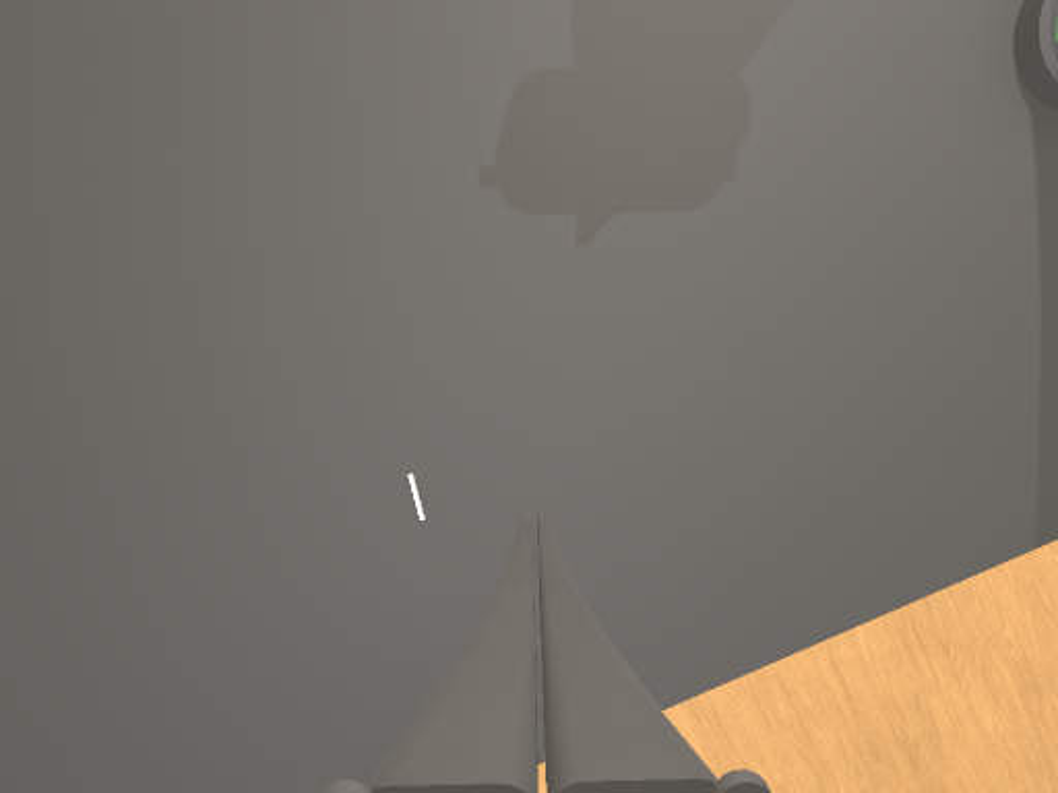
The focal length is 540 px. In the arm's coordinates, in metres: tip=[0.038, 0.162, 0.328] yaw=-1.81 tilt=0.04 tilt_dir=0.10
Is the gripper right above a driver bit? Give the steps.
Driver bit: at (416, 496)
Spot straight below the gripper: (536, 388)
Offset right in the image ≈ -0.084 m
Offset up in the image ≈ -0.073 m
Image right, in the arm's axes = (cos(yaw), sin(yaw)) = (cos(-1.81), sin(-1.81)) = (-0.237, -0.972)
Image up, in the arm's axes = (-sin(yaw), cos(yaw)) = (0.972, -0.237)
Move = offset right * image right + offset up * image up = -0.084 * (-0.237, -0.972) + (-0.073) * (0.972, -0.237) = (-0.051, 0.099) m
Goal = tip + move = (0.038, 0.162) + (-0.051, 0.099) = (-0.013, 0.261) m
Distance to move = sqrt((-0.051)^2 + 0.099^2) = 0.111 m
Lined up (within 0.02 m)? 0.111 >= 0.02, so no
